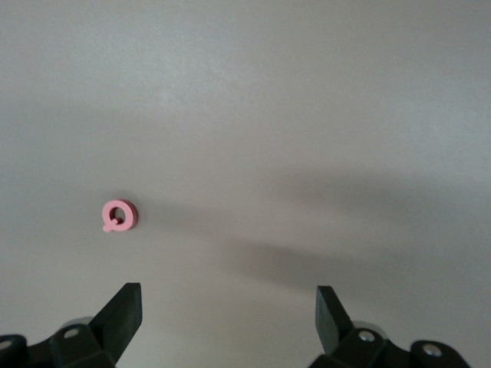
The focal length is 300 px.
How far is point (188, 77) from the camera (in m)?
0.264
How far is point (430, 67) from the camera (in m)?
0.241
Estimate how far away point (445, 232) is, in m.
0.267
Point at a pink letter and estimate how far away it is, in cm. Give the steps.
Location: (113, 224)
Edges: (102, 216), (137, 214)
Span in the image = √((137 - 102)² + (216 - 214)²) = 35 px
Physical span ≈ 3.5 cm
Distance from the camera = focal length × physical span / span in the image = 300 × 3.5 / 35 = 30.0 cm
